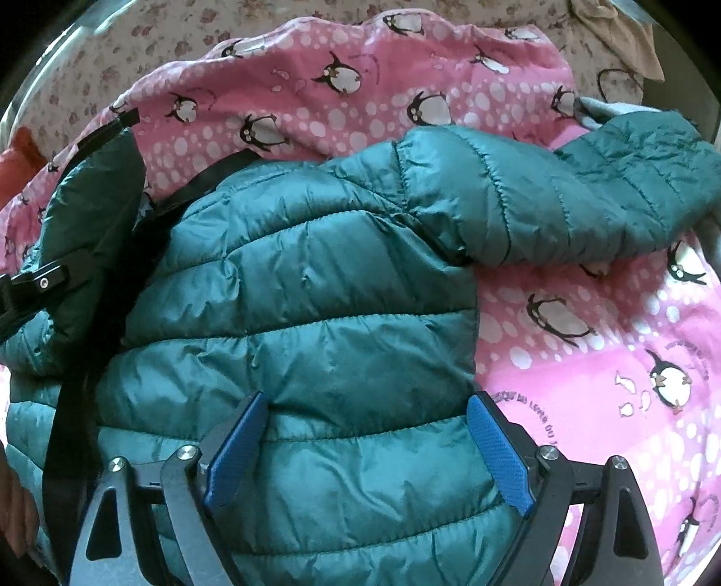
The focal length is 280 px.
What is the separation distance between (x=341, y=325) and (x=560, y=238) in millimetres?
117

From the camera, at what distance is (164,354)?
4.32 inches

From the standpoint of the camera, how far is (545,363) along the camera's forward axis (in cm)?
13.5

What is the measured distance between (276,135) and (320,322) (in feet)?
0.815

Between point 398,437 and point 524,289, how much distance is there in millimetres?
145

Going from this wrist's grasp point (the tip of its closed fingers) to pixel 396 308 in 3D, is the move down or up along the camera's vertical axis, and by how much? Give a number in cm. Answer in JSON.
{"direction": "up", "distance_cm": 4.1}

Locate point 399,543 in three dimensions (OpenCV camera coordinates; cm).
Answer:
(1.2, 7.5, 7.1)

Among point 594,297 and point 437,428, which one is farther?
point 594,297

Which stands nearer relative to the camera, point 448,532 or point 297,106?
point 448,532

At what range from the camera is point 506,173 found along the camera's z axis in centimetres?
10.8

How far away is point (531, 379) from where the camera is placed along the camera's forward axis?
13.0 centimetres

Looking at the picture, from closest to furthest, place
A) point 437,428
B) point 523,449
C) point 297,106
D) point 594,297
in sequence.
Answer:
point 523,449, point 437,428, point 594,297, point 297,106

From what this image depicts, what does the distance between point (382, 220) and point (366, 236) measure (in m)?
0.010

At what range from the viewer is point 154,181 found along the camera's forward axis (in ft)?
0.808

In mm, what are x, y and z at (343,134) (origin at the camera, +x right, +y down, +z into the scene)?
(-21, -196, 249)

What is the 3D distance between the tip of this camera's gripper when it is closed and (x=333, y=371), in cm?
3.2

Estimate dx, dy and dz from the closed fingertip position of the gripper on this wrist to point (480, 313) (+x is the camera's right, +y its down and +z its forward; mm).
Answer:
(70, -40, 29)

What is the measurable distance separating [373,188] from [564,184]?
109 mm

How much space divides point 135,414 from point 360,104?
1.055 ft

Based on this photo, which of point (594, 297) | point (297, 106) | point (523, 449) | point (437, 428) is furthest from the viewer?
point (297, 106)

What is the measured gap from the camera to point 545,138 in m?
0.228

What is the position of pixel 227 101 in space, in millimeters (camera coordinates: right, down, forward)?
(-149, -239, 208)

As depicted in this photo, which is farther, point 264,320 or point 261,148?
point 261,148

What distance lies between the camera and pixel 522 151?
121 mm

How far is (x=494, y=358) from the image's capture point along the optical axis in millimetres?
138

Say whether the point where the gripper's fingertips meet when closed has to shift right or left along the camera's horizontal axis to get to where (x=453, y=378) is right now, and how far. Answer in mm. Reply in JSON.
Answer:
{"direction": "right", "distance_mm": 35}

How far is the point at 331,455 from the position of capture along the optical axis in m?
0.091
